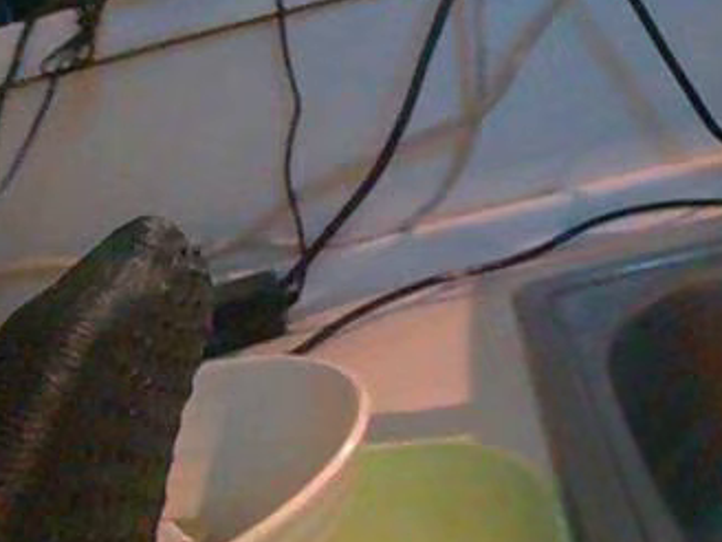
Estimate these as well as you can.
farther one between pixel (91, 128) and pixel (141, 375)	pixel (91, 128)
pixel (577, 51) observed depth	551 mm
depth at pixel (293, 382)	331 mm
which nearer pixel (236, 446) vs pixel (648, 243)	pixel (236, 446)
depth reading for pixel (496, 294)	550 mm
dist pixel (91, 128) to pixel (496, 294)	289 mm
